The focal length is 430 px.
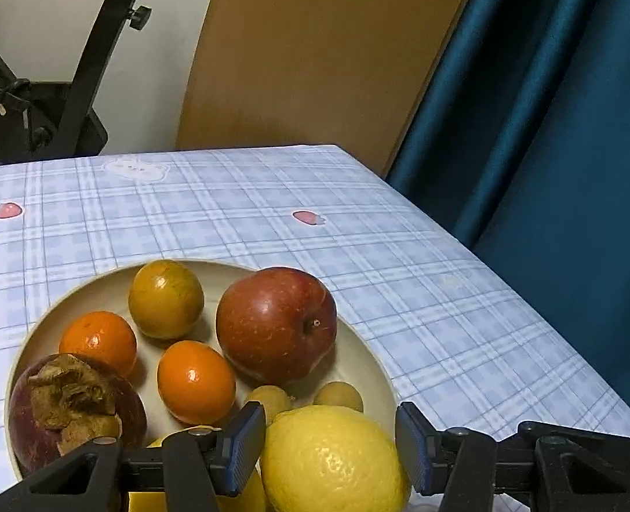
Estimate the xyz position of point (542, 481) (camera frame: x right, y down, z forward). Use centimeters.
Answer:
(4.7, 4.5, 7.1)

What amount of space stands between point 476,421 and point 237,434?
0.21 meters

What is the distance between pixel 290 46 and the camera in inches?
20.81

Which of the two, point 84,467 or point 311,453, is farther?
point 311,453

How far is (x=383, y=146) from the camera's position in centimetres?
63.2

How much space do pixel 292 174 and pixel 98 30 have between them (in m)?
0.64

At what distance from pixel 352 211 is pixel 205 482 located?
39.1cm

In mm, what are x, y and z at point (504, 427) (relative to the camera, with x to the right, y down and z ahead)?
(131, 115, 260)

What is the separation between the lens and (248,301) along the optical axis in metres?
0.20

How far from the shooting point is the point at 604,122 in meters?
0.37

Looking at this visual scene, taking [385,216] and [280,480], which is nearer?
[280,480]

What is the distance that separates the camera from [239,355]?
0.20 metres

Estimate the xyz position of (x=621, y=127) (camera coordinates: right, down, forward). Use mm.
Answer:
(315, -145, 354)

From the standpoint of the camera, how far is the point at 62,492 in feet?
0.23

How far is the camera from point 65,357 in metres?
0.14

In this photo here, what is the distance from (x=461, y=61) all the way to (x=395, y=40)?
9.5cm

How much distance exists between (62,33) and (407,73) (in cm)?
101.4

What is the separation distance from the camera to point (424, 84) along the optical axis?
57.6 cm

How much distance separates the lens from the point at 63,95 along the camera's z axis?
33.05 inches

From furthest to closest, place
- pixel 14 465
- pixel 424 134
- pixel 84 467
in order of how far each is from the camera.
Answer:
pixel 424 134 → pixel 14 465 → pixel 84 467

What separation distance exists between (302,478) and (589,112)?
0.46 meters

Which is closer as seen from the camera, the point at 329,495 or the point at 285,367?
the point at 329,495

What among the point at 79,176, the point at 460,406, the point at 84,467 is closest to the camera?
the point at 84,467
